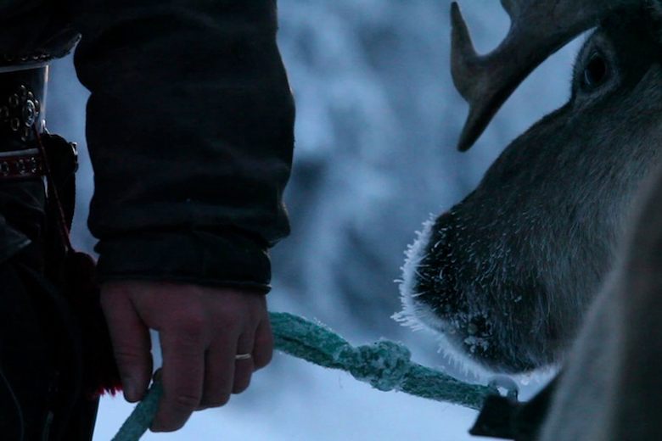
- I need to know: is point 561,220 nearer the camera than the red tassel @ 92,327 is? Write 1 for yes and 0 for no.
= 0
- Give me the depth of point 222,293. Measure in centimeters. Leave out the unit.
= 88.8
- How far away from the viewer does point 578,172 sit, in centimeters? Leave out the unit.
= 123.3
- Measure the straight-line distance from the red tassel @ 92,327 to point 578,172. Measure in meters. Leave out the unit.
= 0.480
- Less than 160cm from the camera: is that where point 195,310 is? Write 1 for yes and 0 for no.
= 1
